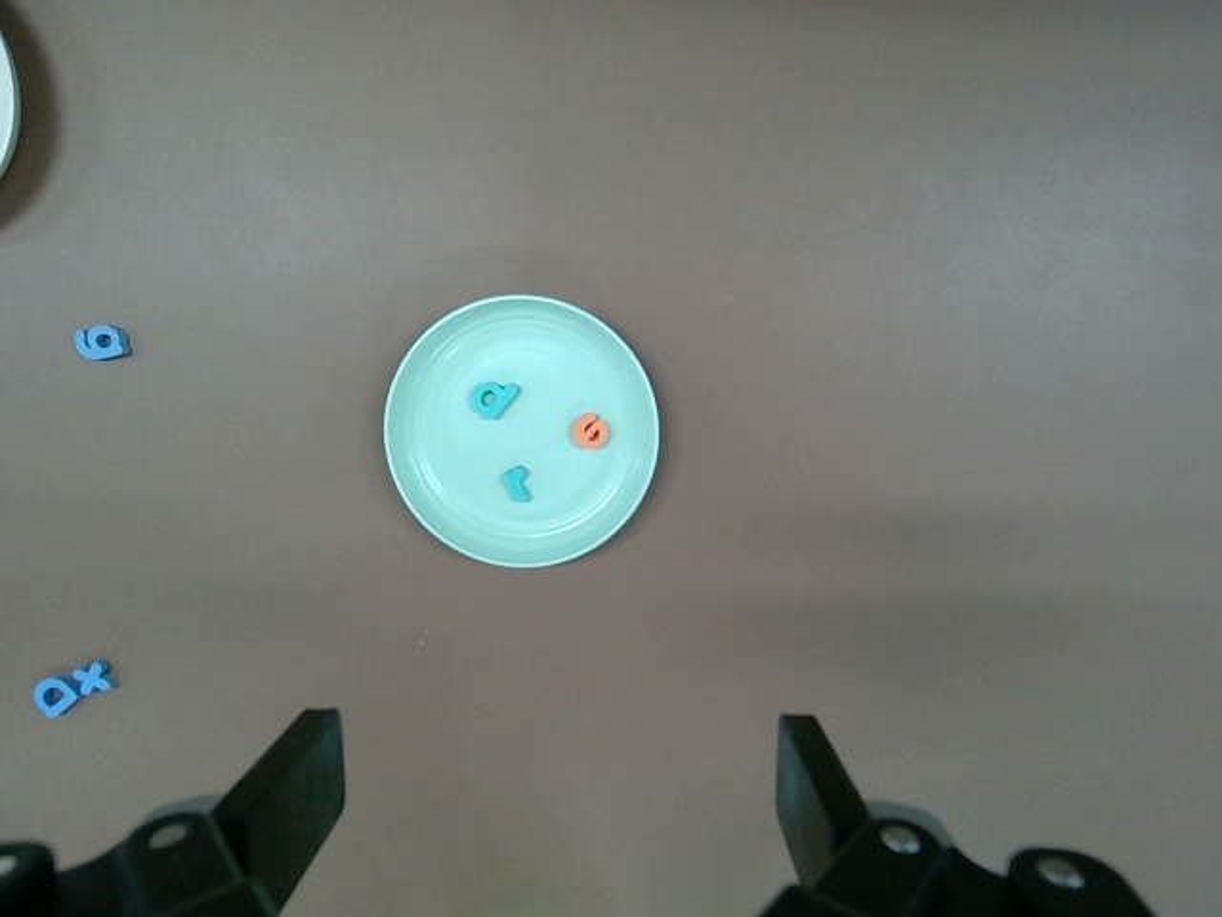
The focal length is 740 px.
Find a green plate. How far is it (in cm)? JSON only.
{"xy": [455, 484], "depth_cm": 55.7}
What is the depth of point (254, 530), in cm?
57.2
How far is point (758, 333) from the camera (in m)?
0.547
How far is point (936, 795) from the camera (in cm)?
60.7
